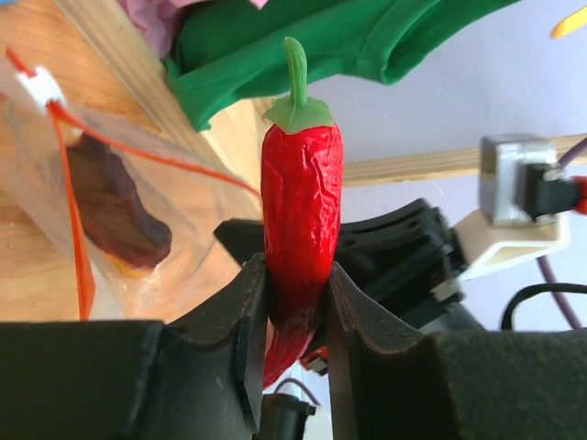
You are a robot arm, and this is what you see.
[INFO] distance from camera to the surface at (192, 115) (cm): 39.5
[INFO] which nearer the surface at (491, 221) or the surface at (416, 135): surface at (491, 221)
[INFO] range delta the surface at (503, 33) minus the surface at (474, 356) (cm): 56.9
[INFO] depth to the surface at (487, 63) (cm): 61.5
[INFO] 3D dist the surface at (192, 115) to the surface at (474, 356) (cm): 40.8
